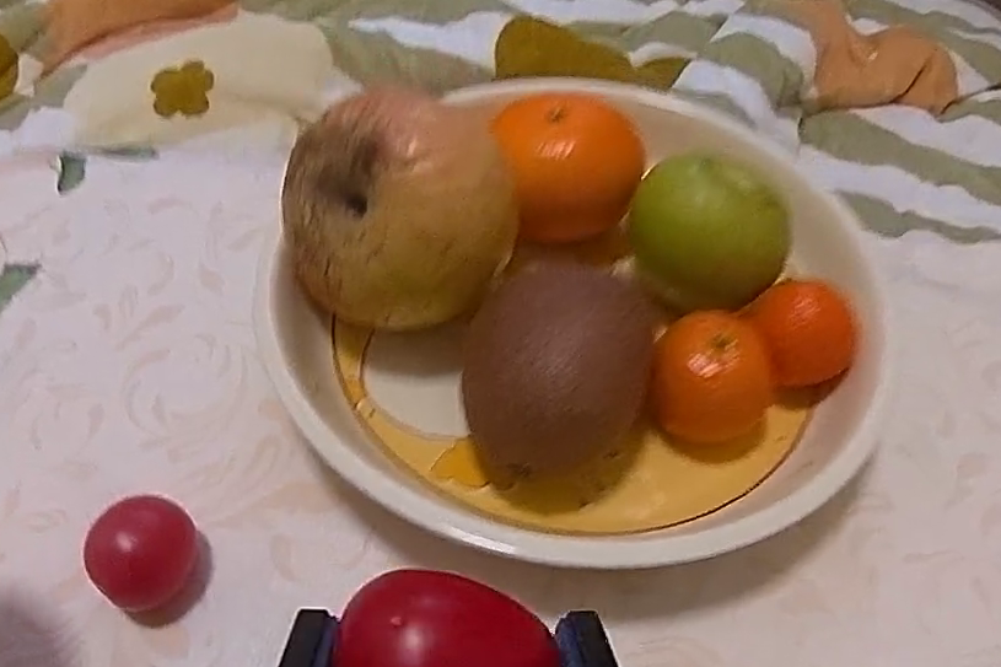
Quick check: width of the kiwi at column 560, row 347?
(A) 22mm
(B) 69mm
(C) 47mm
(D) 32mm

(C)

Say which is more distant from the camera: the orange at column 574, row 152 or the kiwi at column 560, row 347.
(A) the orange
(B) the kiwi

(A)

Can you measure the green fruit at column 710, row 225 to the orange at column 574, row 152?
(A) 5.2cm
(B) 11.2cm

(A)

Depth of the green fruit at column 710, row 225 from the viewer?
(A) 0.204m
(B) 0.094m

(A)

